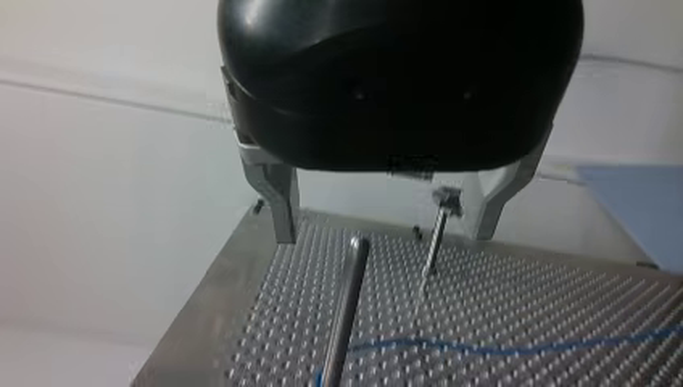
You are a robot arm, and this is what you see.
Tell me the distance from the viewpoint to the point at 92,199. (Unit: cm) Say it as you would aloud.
One hundred twenty-three centimetres

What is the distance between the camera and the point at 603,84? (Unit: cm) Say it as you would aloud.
One hundred thirty-four centimetres

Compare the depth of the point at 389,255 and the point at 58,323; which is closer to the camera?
The point at 389,255

